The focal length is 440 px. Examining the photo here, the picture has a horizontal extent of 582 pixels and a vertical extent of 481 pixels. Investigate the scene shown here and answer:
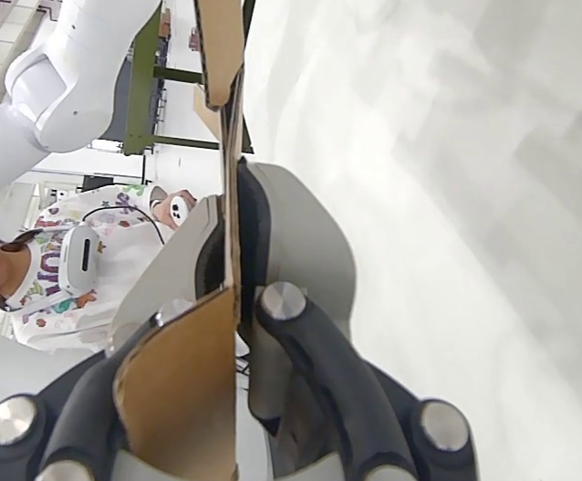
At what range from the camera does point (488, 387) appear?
0.772 feet

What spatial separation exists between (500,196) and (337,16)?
25.3 centimetres

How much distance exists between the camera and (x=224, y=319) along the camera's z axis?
3.49 inches

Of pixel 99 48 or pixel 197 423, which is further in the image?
pixel 99 48

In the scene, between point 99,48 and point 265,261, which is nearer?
point 265,261

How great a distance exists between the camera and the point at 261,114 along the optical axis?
611mm

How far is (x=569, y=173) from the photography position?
0.615 ft

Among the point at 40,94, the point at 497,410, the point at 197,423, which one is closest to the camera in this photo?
the point at 197,423

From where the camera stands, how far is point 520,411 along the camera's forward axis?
8.51 inches

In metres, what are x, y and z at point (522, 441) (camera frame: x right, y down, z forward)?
(0.107, 0.092, 0.215)

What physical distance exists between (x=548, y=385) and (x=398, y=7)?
25.2cm

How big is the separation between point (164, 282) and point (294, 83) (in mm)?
443

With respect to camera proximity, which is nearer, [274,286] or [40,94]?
[274,286]

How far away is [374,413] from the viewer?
70 mm

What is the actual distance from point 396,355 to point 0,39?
7.127m

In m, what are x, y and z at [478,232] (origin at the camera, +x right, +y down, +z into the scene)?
(0.099, -0.006, 0.238)

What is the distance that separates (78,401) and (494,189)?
216 millimetres

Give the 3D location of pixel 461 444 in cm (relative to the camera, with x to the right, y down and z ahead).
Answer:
(2.6, 3.1, 7.2)

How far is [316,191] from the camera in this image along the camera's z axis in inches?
17.34

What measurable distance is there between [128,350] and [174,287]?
0.019 m

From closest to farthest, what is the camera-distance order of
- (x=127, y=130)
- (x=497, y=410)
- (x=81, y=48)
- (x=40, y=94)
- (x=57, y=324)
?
(x=497, y=410) → (x=81, y=48) → (x=40, y=94) → (x=57, y=324) → (x=127, y=130)

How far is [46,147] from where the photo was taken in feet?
1.562

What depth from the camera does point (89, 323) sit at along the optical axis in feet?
3.008
